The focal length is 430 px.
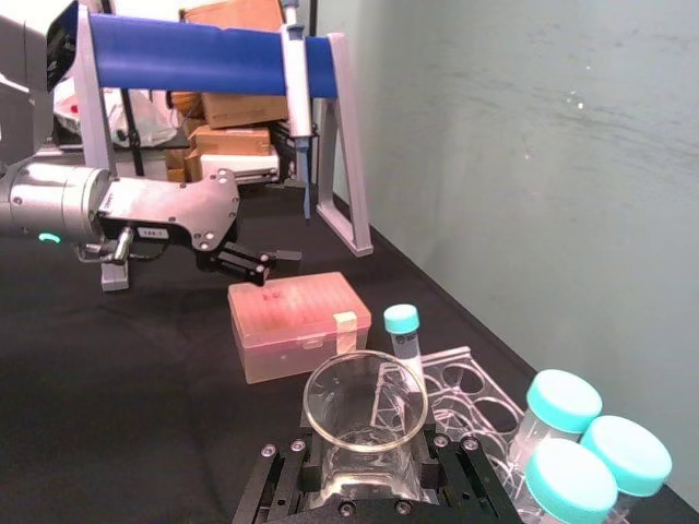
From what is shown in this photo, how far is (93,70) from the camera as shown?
1.353 ft

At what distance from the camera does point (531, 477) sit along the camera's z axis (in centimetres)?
18.6

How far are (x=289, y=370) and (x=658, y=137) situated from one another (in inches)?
24.48

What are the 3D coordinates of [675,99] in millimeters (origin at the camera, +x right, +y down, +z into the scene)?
(455, -227, 592)

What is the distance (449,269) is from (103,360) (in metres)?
0.889

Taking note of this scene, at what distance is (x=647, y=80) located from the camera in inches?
24.48

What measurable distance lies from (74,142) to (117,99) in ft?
0.627

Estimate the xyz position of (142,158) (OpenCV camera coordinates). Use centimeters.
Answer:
(-55.4, -28.3, 115.4)

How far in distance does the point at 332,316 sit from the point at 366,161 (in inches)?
45.07

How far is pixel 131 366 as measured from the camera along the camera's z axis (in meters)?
0.377

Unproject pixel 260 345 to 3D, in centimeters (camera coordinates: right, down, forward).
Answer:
(-7.2, 6.8, 35.5)

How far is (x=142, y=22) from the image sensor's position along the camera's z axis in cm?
41.9

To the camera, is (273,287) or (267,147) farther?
(267,147)

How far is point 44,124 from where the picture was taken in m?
0.261

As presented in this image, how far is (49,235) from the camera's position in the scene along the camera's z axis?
304 mm

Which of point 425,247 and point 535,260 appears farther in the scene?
point 425,247

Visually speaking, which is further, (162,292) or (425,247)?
(425,247)

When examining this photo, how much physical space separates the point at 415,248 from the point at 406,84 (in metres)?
0.455

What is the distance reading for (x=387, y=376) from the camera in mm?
156

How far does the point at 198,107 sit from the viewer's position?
6.602 feet

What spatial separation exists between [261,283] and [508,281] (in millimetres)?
748

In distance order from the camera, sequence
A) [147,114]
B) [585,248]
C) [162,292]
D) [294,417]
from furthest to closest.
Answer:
[147,114]
[585,248]
[162,292]
[294,417]

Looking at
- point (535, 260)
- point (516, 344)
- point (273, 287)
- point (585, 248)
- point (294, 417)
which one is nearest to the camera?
point (294, 417)
